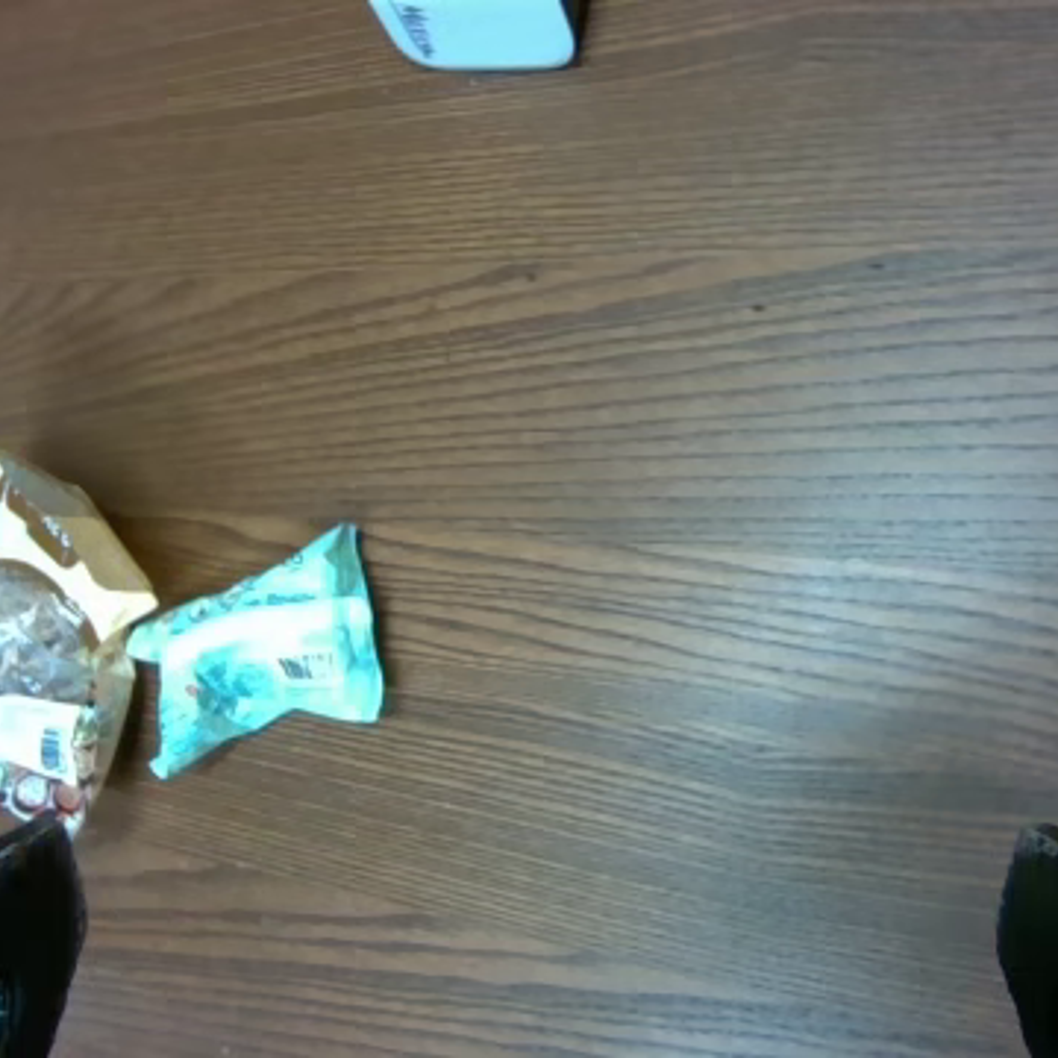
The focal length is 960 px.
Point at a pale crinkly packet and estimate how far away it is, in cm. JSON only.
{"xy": [36, 589], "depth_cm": 44.2}
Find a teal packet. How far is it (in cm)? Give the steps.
Pixel: (260, 650)
Edges: (159, 678), (372, 619)
Size in the image = √((372 - 159)² + (678 - 619)²) = 221 px
True size ≈ 9.6 cm
Distance = focal length × true size / size in the image = 960 × 9.6 / 221 = 41.7 cm
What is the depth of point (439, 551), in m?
0.421
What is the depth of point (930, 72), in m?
0.368
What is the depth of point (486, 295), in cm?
42.8
